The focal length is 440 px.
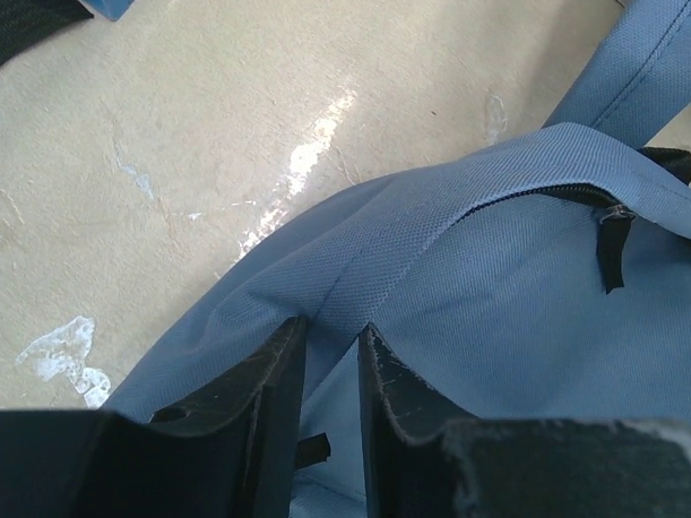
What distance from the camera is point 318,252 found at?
0.472 ft

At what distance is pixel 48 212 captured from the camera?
0.195 metres

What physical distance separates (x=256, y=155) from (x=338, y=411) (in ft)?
0.419

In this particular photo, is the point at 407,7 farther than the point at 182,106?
Yes

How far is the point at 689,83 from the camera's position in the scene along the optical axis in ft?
0.556

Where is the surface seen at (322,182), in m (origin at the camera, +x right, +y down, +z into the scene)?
(-0.011, -0.038, 0.223)

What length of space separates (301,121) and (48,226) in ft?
0.410

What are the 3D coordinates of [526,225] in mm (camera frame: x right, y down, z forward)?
(76, -14, 182)

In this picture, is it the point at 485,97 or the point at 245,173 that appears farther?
the point at 485,97

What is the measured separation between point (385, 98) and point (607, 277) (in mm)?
143

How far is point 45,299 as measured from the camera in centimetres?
19.2

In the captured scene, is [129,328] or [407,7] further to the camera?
[407,7]

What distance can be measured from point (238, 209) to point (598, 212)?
0.538ft

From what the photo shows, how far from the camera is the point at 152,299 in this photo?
0.201 meters

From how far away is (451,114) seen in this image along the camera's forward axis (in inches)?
9.50

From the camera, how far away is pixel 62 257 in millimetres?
195

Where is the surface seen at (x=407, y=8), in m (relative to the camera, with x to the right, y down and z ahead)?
(0.034, -0.138, 0.241)

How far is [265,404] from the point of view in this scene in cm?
8.5

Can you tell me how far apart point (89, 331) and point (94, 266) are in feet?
0.095

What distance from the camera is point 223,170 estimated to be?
21.3cm
